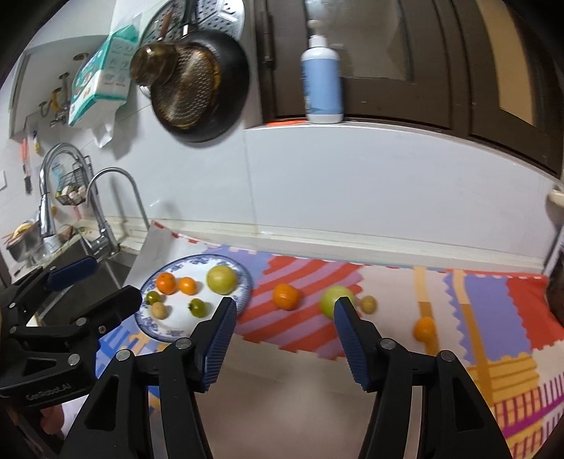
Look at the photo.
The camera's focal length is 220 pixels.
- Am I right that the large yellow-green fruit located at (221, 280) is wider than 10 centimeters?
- No
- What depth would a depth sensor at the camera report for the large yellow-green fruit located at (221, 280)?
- 33.0 centimeters
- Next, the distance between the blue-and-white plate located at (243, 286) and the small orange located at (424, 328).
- 28.5 centimeters
